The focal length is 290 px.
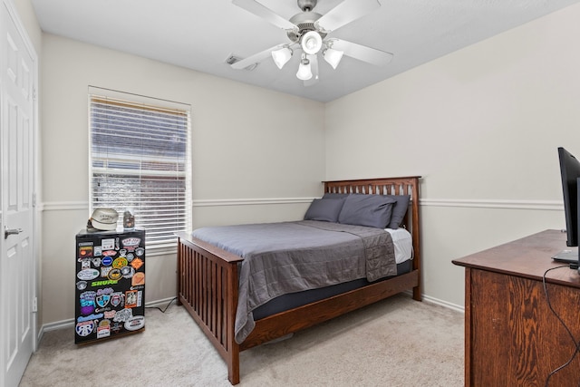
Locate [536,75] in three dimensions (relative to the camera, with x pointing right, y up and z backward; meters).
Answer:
(1.94, 0.93, -2.26)

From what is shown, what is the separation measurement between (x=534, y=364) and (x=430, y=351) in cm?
112

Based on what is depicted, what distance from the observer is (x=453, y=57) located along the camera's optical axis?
9.08ft

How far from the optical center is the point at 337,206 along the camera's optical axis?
11.5 feet

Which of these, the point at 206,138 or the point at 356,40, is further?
the point at 206,138

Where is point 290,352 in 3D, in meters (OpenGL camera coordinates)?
(0.00, -1.12, -2.04)

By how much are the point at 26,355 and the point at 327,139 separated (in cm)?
375

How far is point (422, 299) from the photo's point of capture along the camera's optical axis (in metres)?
3.02

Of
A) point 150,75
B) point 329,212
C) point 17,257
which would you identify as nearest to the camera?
point 17,257

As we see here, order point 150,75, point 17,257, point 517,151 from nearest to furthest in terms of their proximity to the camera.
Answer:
point 17,257 → point 517,151 → point 150,75

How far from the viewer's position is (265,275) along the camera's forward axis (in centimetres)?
184

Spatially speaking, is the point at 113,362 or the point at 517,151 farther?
the point at 517,151

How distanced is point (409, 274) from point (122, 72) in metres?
3.38

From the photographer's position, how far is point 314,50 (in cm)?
183

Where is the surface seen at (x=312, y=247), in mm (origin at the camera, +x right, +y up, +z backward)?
(162, -397, -2104)

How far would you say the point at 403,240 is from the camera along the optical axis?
9.38ft

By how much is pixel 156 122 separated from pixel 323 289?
2299mm

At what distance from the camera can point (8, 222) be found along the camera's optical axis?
153cm

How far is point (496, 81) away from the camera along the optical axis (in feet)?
8.16

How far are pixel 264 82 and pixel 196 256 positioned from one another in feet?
7.20

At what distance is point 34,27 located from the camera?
213 centimetres

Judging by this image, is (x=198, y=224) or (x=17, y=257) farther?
(x=198, y=224)

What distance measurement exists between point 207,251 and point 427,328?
74.7 inches
